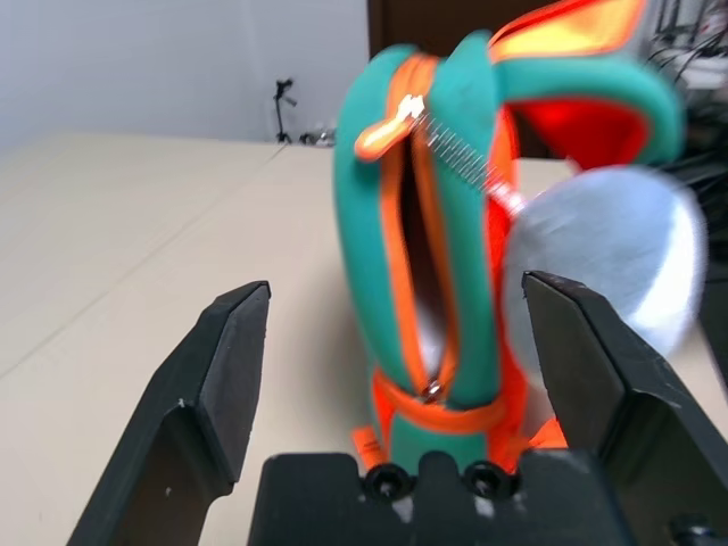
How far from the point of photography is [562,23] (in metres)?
0.208

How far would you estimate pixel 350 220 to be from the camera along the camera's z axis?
21.1cm

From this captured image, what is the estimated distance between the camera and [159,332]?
40.6 cm

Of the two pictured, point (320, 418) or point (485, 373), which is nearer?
point (485, 373)

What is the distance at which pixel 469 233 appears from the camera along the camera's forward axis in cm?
19.1

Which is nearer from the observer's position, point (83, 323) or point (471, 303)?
point (471, 303)

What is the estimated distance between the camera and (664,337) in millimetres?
146

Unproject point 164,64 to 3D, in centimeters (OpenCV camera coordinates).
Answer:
(-78.8, -83.1, 174.8)

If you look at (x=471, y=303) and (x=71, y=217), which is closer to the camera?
(x=471, y=303)

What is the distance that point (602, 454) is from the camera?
8.2cm

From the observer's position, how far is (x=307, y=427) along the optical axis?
1.071 feet

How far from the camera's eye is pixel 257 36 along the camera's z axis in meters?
2.309

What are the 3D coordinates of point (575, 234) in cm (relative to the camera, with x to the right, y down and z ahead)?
(7.6, -1.5, 16.1)

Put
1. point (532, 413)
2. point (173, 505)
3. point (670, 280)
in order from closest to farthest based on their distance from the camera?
point (173, 505) → point (670, 280) → point (532, 413)

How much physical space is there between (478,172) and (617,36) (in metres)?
0.092

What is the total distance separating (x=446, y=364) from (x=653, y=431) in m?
0.144

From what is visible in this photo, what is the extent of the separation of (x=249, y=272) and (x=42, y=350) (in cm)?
19.6

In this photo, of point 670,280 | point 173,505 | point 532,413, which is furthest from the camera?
point 532,413

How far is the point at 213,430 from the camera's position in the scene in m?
0.080

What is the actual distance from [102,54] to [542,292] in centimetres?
181.3

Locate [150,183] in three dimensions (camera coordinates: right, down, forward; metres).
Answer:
(-0.319, -0.137, 0.665)

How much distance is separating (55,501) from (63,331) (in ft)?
0.567
